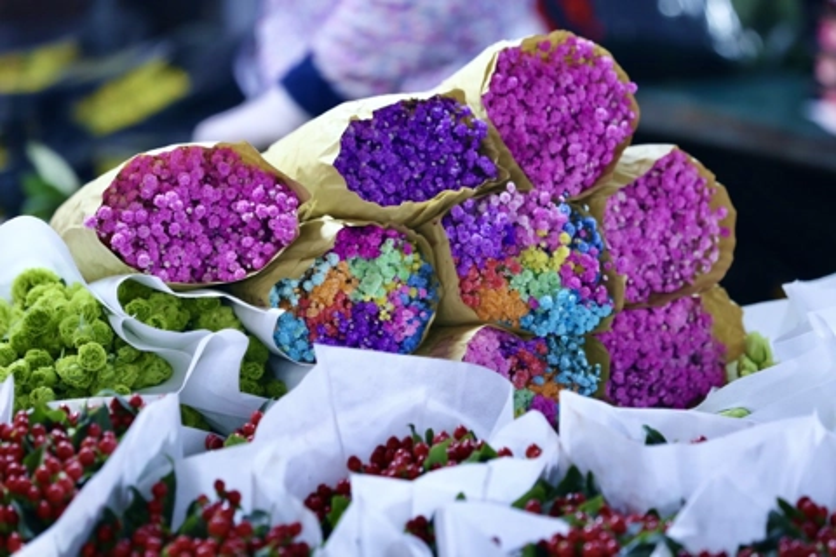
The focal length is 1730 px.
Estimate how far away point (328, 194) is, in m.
1.569
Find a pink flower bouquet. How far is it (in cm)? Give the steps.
Location: (183, 216)
Opposite edges: (53, 227), (307, 204)
Apparent size = √((307 − 53)² + (227 − 204)²) = 255 px
Actual size ≈ 22.9 cm
Distance = focal length × actual size / apparent size = 1730 × 22.9 / 255 = 155.4 cm
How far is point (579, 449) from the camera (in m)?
1.383
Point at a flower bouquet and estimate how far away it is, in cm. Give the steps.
Location: (397, 157)
Opposite edges: (269, 161), (509, 154)
Apparent size = √((509 − 269)² + (161 − 154)²) = 240 px
Actual size ≈ 22.1 cm
Distance = focal length × actual size / apparent size = 1730 × 22.1 / 240 = 159.3 cm
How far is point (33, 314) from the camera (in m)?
1.523
